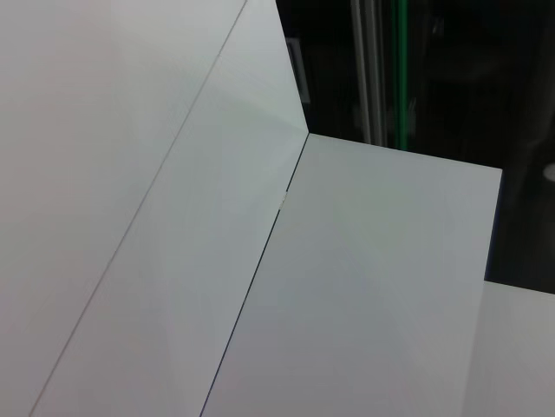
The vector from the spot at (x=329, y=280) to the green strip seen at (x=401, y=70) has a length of 2.03 m.
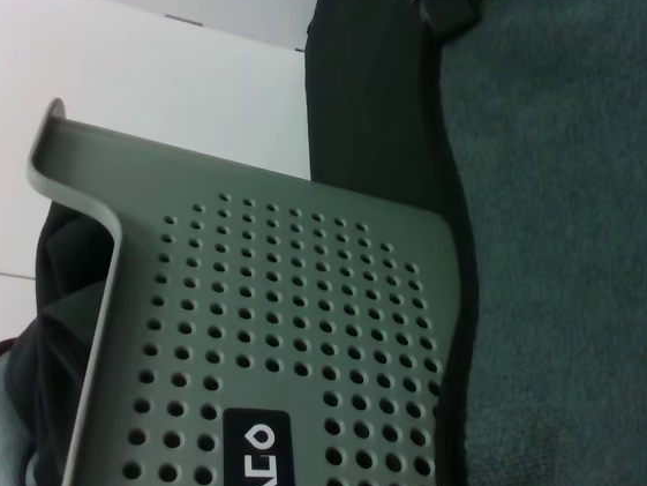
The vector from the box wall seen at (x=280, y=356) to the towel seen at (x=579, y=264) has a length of 0.10 m.
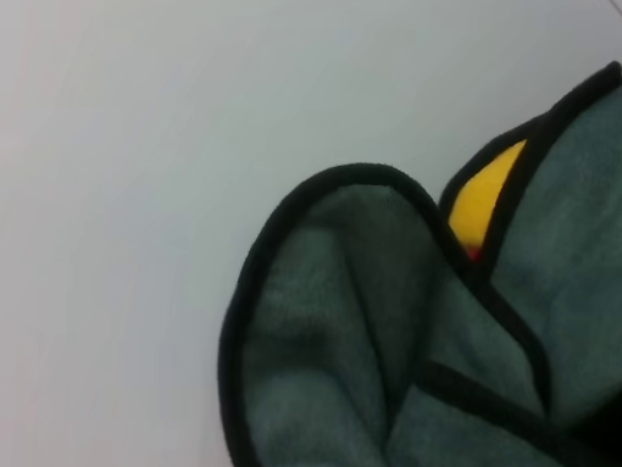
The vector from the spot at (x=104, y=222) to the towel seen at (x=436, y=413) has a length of 0.14 m.
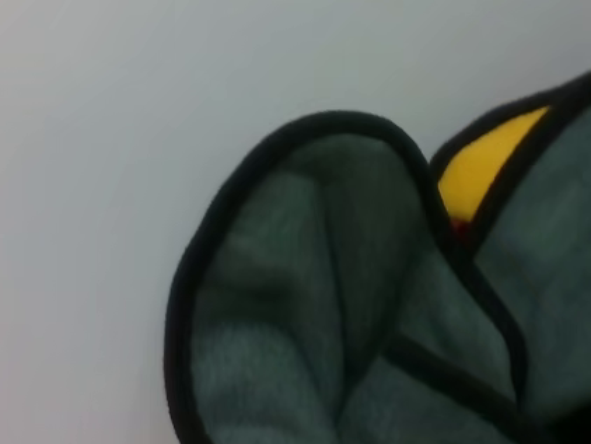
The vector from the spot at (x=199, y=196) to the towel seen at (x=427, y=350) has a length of 0.09 m.
